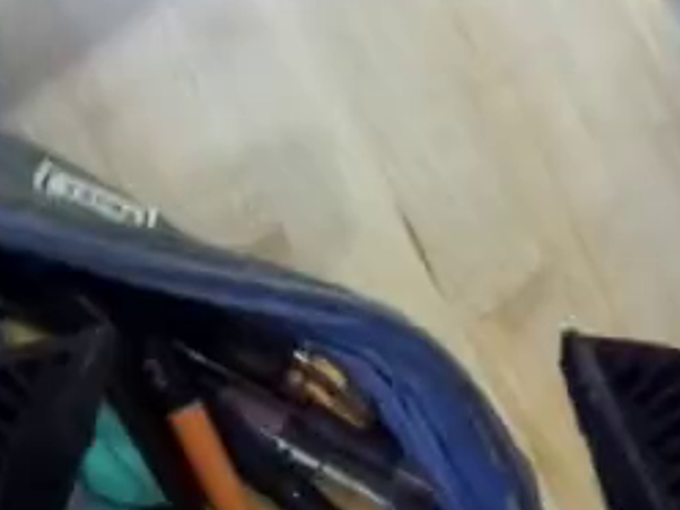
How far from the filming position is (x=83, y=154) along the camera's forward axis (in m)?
0.339

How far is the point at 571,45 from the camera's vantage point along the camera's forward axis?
415 mm

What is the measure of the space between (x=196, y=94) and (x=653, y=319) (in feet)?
0.670

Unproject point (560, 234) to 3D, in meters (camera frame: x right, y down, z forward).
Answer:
(0.088, -0.008, 0.400)

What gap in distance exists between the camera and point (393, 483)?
1.058 feet

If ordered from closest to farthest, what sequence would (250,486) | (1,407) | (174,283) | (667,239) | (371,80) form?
(1,407)
(174,283)
(250,486)
(371,80)
(667,239)

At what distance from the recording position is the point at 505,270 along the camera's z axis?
0.389 metres

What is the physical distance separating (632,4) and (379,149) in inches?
5.43

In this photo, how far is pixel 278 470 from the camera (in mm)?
313

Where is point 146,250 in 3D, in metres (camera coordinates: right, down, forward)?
(-0.049, -0.001, 0.252)

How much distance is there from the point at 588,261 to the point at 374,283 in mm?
93

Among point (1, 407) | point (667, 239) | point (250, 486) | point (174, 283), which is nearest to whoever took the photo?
point (1, 407)

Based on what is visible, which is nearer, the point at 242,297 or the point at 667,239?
the point at 242,297

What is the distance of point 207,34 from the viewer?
360 millimetres

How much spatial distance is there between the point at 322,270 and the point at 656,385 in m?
0.209

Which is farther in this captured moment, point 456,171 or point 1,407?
point 456,171

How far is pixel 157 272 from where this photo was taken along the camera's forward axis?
0.251m

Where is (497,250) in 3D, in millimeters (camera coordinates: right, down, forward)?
(61, -2, 389)

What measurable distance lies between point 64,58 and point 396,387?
160 mm

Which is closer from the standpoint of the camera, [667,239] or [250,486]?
[250,486]

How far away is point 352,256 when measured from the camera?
36.7 centimetres

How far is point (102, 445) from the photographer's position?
299mm

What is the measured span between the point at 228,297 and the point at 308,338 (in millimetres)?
44
